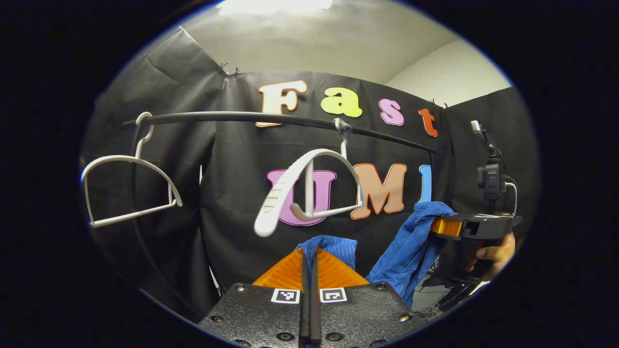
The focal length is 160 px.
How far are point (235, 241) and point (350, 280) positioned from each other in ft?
2.206

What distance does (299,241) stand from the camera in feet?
2.143

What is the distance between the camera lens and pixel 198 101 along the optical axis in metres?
0.468

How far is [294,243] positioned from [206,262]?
46.1cm

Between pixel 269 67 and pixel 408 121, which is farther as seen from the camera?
pixel 269 67

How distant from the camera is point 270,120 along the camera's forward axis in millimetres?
217

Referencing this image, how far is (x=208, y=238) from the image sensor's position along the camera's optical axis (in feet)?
1.813

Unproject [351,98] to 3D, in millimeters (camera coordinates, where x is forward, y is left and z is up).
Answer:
(732, -239, 491)

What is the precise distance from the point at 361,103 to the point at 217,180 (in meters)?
0.859

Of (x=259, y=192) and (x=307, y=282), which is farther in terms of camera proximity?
(x=259, y=192)

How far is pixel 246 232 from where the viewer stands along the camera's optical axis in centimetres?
60.7

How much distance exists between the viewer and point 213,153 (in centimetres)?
59.1

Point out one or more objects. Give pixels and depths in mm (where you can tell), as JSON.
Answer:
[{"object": "black rail", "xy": [271, 117], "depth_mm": 215}, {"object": "blue garment", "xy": [411, 246]}]

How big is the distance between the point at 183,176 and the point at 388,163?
0.922m

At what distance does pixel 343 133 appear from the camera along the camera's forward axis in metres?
0.268

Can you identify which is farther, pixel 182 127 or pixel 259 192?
pixel 259 192

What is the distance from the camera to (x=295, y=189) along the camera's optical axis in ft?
2.194

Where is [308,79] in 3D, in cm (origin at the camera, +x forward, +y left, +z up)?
(73.3, -0.3, 63.9)
